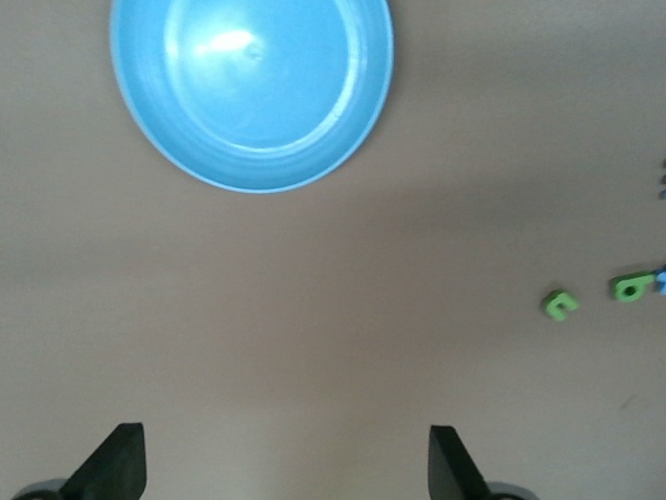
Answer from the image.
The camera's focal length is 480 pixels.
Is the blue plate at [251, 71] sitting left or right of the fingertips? Left, no doubt.
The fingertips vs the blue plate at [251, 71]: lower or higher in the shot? The fingertips are lower in the shot.
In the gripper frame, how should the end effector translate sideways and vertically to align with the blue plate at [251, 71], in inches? You'd move 2 inches left and 8 inches up.
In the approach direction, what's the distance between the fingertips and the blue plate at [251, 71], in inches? Something like 9 inches.
